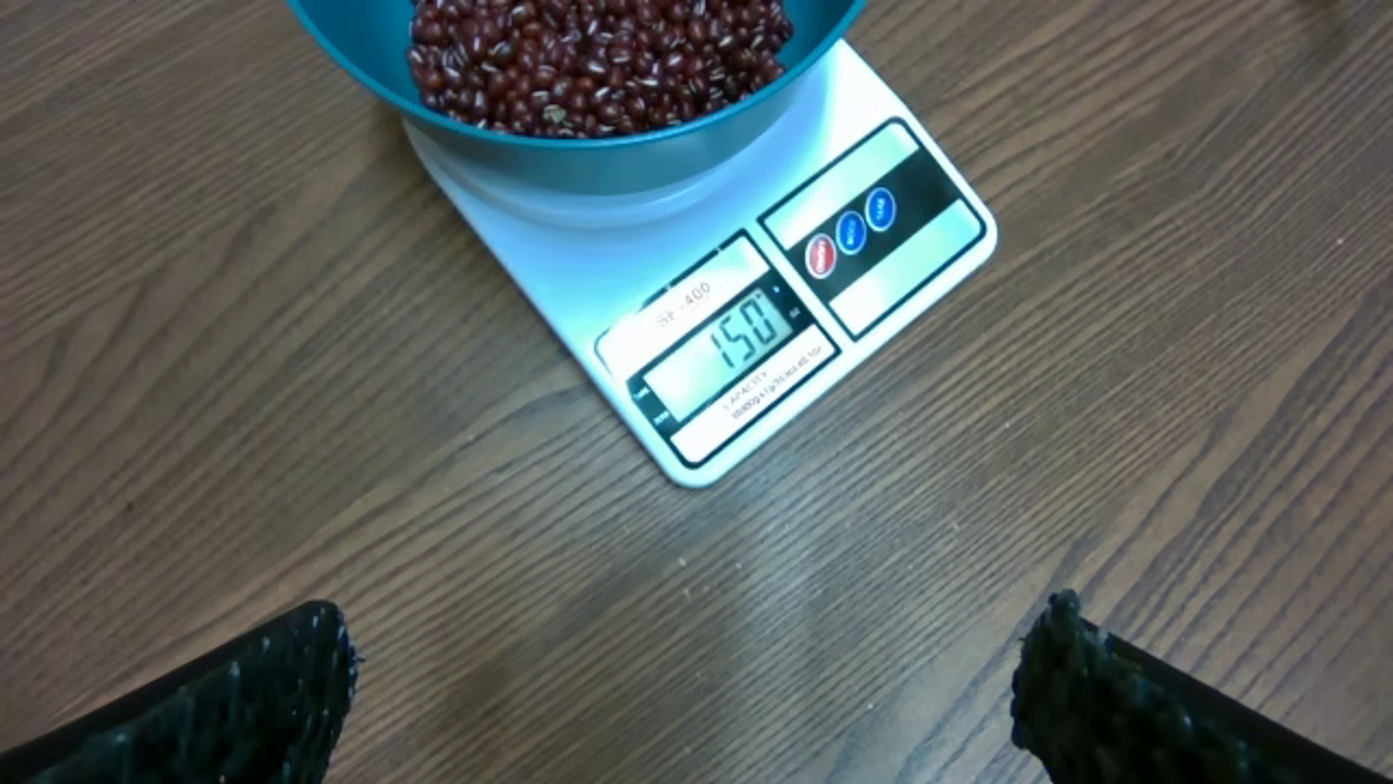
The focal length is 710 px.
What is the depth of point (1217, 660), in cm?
24.5
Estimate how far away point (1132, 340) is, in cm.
26.7
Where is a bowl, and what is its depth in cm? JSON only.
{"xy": [621, 175], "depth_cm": 20.1}
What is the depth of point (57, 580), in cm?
24.1
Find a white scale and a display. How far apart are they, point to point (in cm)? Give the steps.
White scale: pixel (723, 286), depth ≈ 24.7 cm
Display: pixel (723, 349), depth ≈ 24.4 cm
Difference across the image ≈ 2.2 cm
Depth difference = 24.7 − 24.4 = 0.3 cm
Straight-line distance = √(difference across the image² + depth difference²) = √(2.2² + 0.3²) = 2.2 cm
